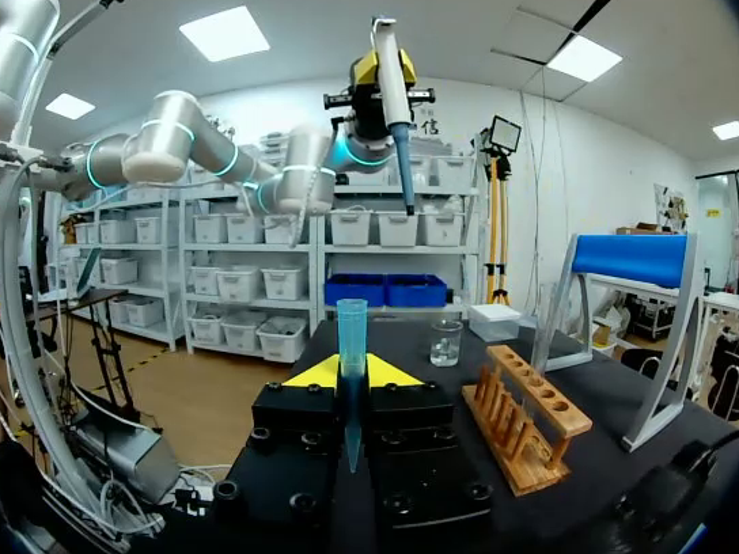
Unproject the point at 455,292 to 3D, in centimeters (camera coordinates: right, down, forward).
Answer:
(77.5, 14.7, 250.2)

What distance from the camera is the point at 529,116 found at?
231.0 cm

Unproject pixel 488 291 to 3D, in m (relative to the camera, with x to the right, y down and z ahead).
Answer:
(0.829, 0.109, 1.882)

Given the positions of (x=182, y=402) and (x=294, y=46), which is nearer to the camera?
(x=182, y=402)

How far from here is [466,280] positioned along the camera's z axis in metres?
2.423

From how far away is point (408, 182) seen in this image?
25.4cm

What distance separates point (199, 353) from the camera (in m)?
2.120

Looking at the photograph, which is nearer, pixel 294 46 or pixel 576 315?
pixel 294 46

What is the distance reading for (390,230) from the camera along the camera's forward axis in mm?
1884

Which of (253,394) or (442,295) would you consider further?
(442,295)

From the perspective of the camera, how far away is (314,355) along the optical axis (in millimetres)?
599

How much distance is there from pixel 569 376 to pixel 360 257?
7.086 feet

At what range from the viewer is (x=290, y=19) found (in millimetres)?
1401

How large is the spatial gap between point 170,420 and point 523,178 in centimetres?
338.2

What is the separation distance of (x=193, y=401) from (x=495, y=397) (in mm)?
1793

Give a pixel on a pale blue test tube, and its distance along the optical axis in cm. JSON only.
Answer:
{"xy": [351, 344], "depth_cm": 10.9}

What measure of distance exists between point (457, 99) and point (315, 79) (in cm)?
141.4

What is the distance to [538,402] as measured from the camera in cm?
25.2
